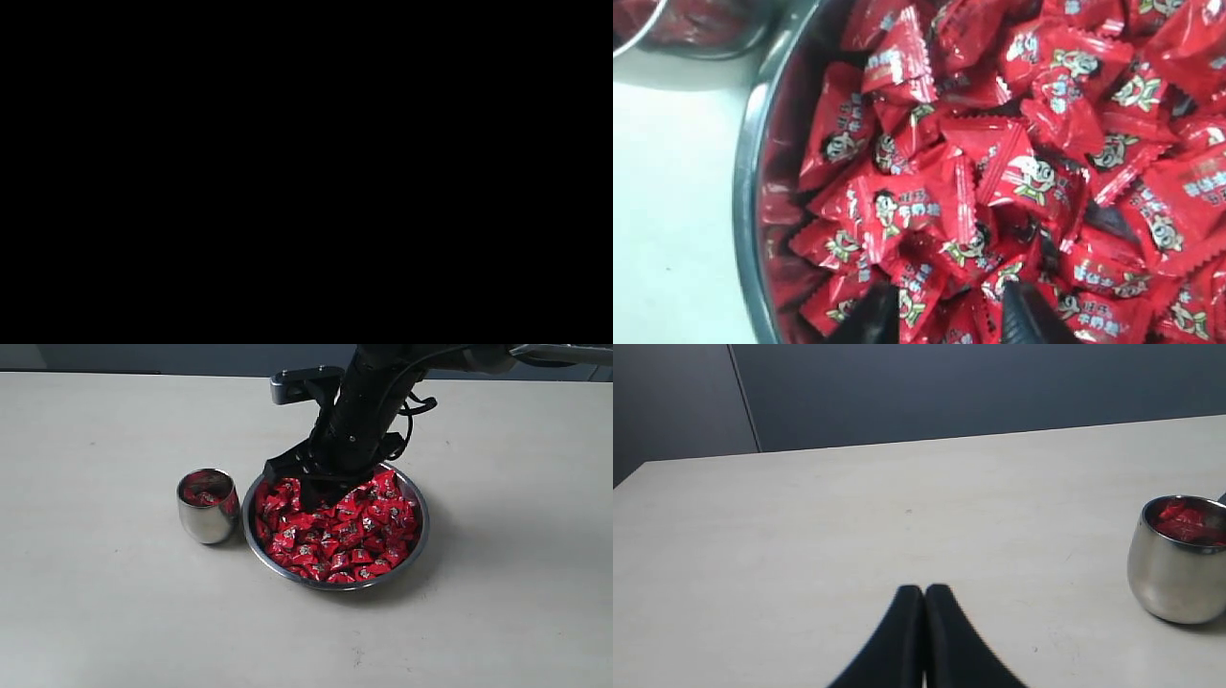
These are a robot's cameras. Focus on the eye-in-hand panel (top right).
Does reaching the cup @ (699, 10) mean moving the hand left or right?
left
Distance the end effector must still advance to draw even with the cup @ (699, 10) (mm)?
43 millimetres
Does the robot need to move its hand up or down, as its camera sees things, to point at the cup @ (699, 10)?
up
